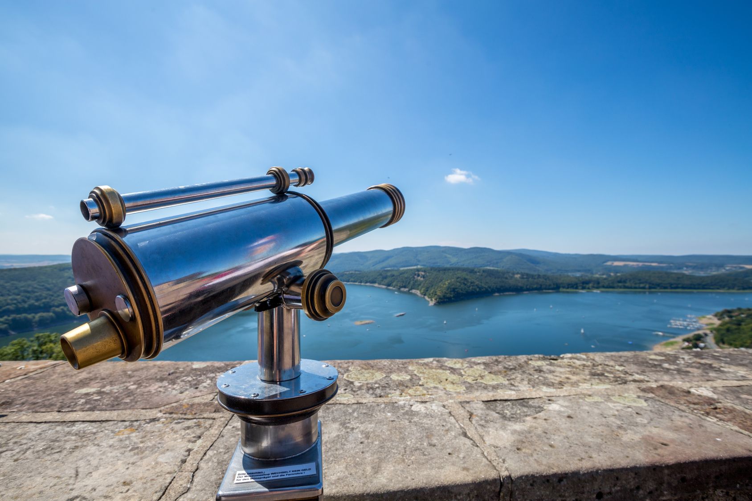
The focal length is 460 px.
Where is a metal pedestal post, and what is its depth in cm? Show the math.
Location: (277, 415)
Opposite edges: (271, 499), (283, 307)
Size in pixels = √((283 - 271)² + (499 - 307)²) = 192 px
Real size ≈ 33.1 cm
Distance = focal length × real size / size in pixels = 460 × 33.1 / 192 = 79.3 cm
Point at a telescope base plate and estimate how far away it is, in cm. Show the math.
Location: (274, 477)
Opposite edges: (219, 485), (322, 471)
Size in pixels = √((322 - 219)² + (485 - 471)²) = 104 px
Real size ≈ 16.9 cm
Distance = focal length × real size / size in pixels = 460 × 16.9 / 104 = 74.7 cm
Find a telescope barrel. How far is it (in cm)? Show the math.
Location: (210, 266)
Opposite edges: (63, 335), (403, 199)
Size in pixels = √((403 - 63)² + (335 - 199)²) = 366 px
Real size ≈ 56.4 cm
Distance = focal length × real size / size in pixels = 460 × 56.4 / 366 = 70.9 cm
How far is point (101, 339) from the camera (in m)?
0.586
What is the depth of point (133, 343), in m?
0.611
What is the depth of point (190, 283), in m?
0.671
